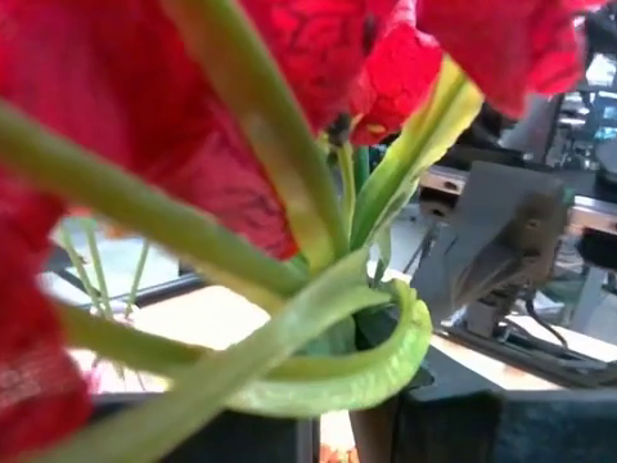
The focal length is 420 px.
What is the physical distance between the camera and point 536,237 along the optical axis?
164mm

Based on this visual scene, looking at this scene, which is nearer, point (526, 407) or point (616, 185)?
point (526, 407)

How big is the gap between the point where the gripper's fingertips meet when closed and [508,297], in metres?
0.508

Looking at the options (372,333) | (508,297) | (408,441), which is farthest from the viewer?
(508,297)

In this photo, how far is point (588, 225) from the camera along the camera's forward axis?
0.541ft

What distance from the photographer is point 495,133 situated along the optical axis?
18.1cm

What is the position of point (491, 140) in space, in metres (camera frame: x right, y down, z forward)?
(0.078, -0.039, 0.181)

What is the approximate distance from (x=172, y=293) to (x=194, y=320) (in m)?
0.081

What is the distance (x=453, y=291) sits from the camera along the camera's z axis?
15.7cm

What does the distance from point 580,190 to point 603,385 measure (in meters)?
0.445

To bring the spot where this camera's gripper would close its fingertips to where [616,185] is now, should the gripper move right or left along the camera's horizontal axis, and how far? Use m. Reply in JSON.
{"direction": "right", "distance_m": 0.108}

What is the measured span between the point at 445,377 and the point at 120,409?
46 mm

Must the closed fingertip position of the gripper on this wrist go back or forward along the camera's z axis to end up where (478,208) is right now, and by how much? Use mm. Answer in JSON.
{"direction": "forward", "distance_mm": 50}

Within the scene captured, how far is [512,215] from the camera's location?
0.512 ft

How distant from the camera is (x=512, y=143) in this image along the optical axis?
181 millimetres

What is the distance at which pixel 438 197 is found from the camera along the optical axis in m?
0.207

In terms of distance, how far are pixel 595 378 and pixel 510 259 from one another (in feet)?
1.441

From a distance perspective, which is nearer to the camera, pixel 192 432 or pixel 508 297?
pixel 192 432

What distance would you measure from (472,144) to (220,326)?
42.6 cm

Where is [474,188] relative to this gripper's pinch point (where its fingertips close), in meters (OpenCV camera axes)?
(0.058, -0.037, 0.052)

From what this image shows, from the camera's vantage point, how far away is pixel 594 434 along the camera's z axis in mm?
37

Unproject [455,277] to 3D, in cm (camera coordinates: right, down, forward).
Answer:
(5.4, 1.7, 15.6)

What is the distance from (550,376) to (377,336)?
545mm

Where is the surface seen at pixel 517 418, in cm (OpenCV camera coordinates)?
(1.8, 1.6, 3.6)

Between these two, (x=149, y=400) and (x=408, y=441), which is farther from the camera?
(x=408, y=441)

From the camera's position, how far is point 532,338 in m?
0.572

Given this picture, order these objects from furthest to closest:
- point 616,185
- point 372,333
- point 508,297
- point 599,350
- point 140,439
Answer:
point 599,350 → point 508,297 → point 616,185 → point 372,333 → point 140,439
